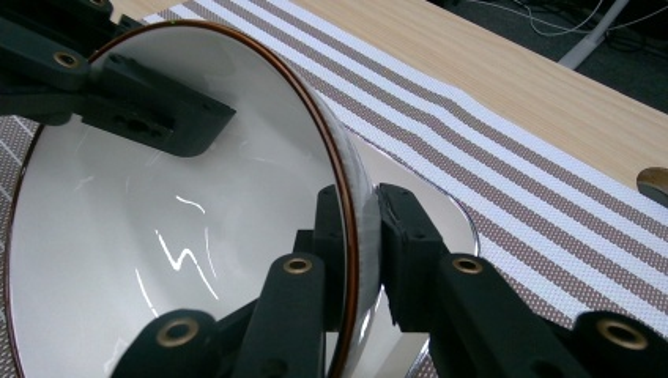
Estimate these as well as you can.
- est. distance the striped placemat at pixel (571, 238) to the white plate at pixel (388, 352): 12.0cm.
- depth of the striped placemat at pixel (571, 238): 18.2cm.
